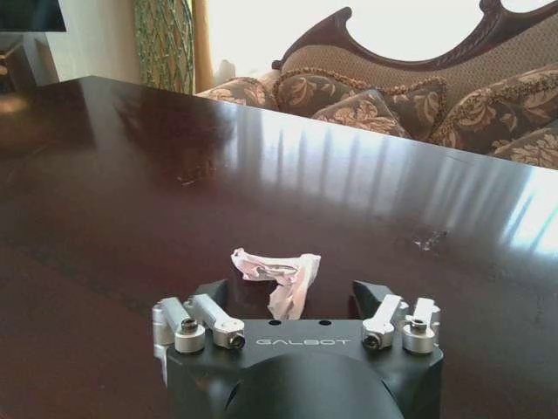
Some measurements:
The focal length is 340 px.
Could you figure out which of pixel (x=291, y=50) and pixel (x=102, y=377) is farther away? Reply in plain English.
Pixel (x=291, y=50), by depth.
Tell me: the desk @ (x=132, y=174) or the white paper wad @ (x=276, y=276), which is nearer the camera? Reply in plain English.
It looks like the white paper wad is nearer.
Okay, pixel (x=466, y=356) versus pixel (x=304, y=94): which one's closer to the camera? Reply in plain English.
That would be pixel (x=466, y=356).
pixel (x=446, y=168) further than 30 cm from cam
Yes.
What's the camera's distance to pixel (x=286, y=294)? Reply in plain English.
20.2 cm, roughly.
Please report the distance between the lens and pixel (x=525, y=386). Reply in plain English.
16.6 cm from the camera.
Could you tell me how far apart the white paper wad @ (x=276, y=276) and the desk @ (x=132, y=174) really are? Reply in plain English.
Approximately 19.8 cm.
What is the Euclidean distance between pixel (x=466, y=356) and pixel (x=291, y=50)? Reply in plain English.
My estimate is 170.2 cm.
